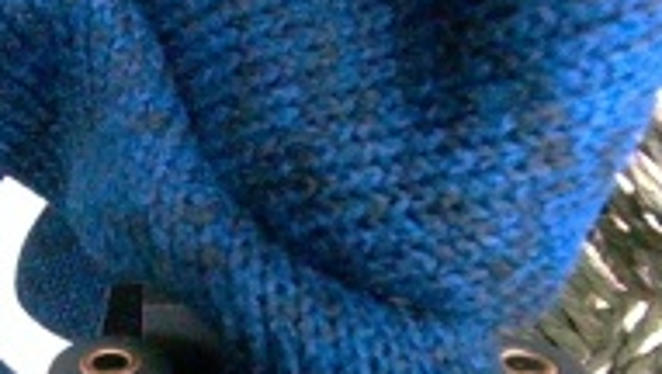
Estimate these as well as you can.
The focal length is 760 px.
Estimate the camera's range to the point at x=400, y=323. Estimated at 67 millimeters.
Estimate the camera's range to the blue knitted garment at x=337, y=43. Estimated at 65 millimeters.
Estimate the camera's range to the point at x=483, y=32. Estimated at 60 millimeters.
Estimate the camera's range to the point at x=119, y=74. Estimated at 69 millimeters.
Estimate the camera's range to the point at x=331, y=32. Estimated at 65 millimeters.
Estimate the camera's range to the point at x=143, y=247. Estimated at 70 millimeters.
